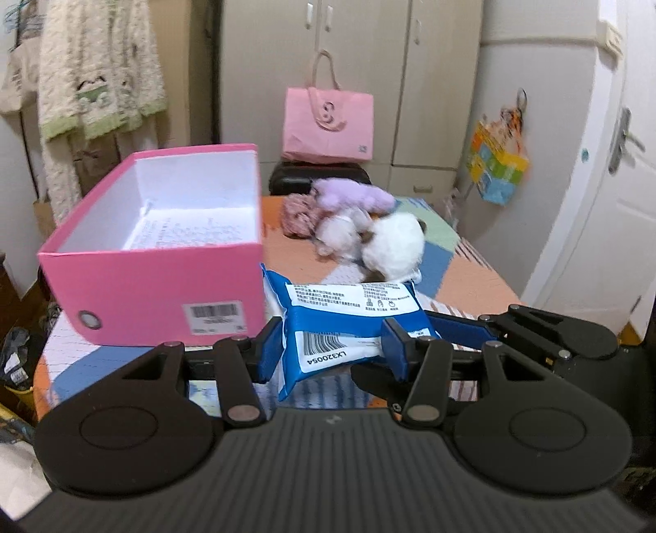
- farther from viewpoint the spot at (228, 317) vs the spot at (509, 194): spot at (509, 194)
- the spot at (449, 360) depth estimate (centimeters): 8
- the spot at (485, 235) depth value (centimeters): 112
